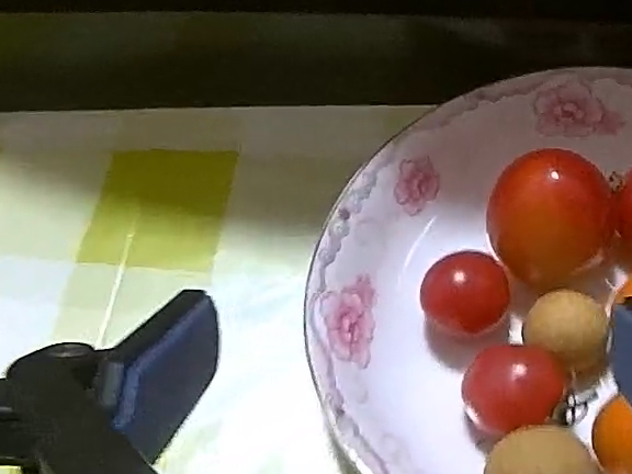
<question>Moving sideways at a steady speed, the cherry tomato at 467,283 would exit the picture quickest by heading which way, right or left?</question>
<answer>Right.</answer>
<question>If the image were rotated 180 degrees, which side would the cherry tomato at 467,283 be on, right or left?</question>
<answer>Left.</answer>
